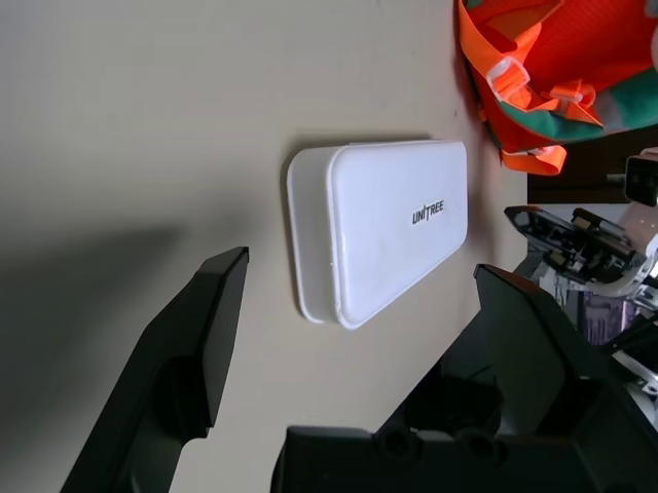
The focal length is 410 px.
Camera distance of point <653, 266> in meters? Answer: ~0.365m
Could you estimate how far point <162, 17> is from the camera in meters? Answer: ~0.140m
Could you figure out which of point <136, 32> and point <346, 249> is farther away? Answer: Point <346, 249>
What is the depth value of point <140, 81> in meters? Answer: ~0.136m
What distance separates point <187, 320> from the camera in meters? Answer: ~0.085m
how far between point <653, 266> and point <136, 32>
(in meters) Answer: ~0.435m
